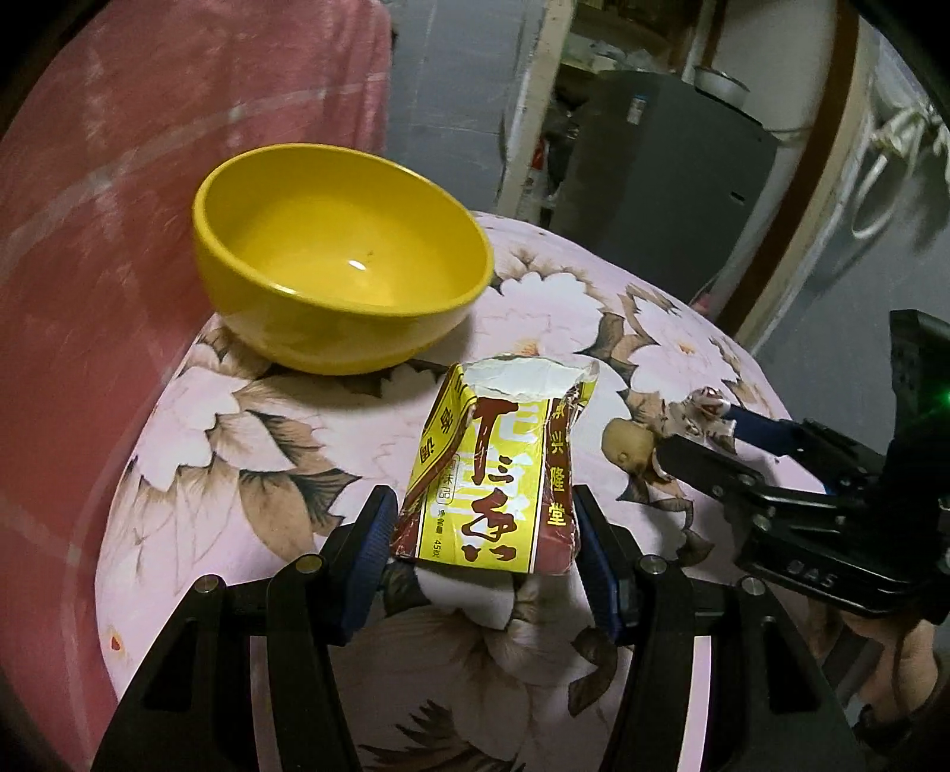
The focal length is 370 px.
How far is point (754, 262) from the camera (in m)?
0.71
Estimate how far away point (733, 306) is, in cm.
80.5
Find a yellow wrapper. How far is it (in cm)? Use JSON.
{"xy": [490, 483], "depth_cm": 10.3}
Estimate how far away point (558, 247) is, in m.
0.26
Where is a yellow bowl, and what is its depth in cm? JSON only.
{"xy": [334, 258], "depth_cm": 19.2}
